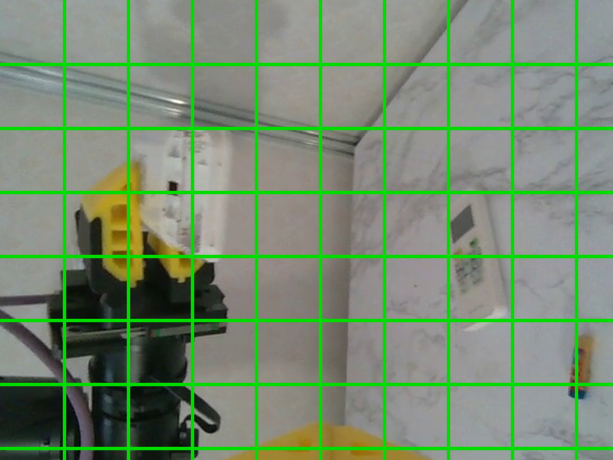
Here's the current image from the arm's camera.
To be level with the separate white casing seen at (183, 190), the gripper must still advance 11 cm.
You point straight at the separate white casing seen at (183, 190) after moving 6 cm to the left and 2 cm up.
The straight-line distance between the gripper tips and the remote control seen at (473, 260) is 35 cm.
